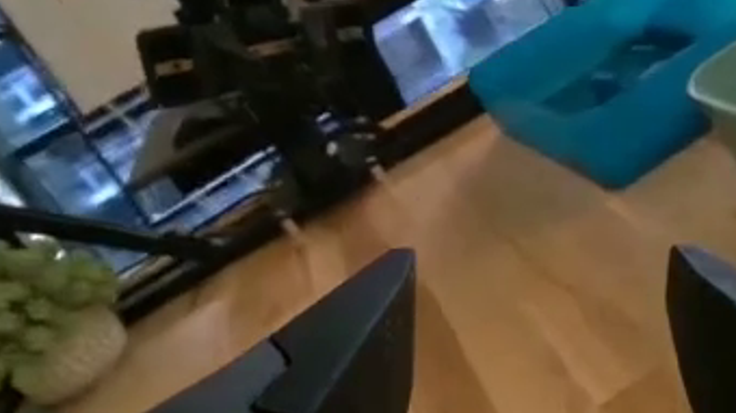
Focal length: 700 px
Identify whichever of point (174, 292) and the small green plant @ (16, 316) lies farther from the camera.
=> Point (174, 292)
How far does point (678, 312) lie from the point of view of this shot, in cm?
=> 9.5 centimetres
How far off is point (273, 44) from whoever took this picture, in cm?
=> 58.3 centimetres
